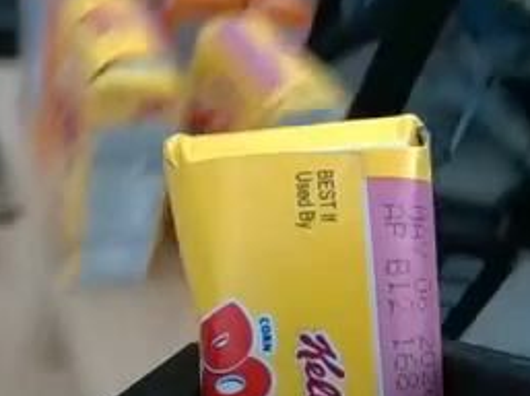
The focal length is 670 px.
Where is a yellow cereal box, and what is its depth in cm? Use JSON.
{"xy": [302, 201], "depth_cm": 9.0}
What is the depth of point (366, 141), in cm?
9.0
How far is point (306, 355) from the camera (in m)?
0.089
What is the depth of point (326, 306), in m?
0.089
